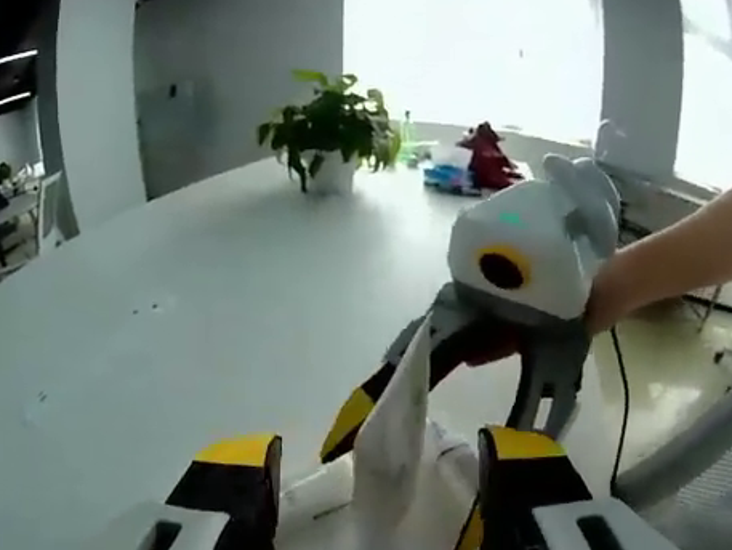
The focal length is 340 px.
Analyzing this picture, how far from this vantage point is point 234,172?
124.0cm

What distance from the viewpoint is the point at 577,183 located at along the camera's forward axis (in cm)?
13.3

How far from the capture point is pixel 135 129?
2.153 m

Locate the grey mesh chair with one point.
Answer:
[726, 489]

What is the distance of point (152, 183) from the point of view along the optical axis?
3030 millimetres

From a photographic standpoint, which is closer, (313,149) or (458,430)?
(458,430)

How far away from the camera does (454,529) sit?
19.4 centimetres

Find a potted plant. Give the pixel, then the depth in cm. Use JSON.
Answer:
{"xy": [330, 133], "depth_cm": 80.9}

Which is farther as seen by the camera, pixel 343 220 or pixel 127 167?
pixel 127 167

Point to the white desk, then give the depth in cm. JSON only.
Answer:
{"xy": [156, 326], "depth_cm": 39.8}

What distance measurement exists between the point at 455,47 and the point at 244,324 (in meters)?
2.263

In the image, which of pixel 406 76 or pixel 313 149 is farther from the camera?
pixel 406 76

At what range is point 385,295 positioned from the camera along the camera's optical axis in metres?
0.477

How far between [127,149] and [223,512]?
304.2 centimetres

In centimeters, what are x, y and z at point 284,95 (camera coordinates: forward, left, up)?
(232.3, 63.5, 139.0)

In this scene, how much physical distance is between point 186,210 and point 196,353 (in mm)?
620

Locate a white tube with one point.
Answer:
(394, 416)

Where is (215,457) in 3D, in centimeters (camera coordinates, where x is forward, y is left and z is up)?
(8.4, 4.5, -5.4)

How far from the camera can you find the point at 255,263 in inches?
22.07

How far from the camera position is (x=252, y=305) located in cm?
45.2

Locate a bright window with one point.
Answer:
[466, 15]

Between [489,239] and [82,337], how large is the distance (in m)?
0.528
